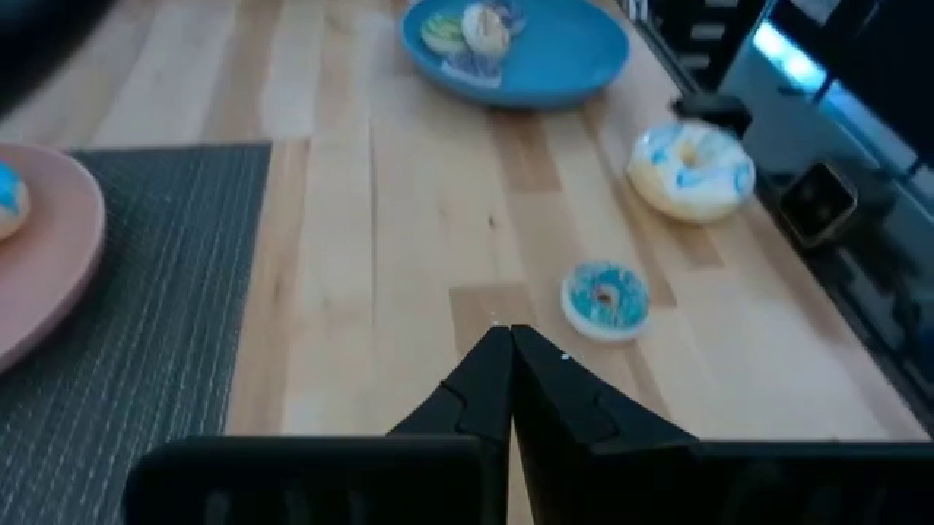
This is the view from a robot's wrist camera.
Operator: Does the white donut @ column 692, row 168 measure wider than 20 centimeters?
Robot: Nope.
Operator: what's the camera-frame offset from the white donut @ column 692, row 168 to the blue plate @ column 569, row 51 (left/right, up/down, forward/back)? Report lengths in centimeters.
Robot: left: 5.4, up: 13.6, forward: 12.8
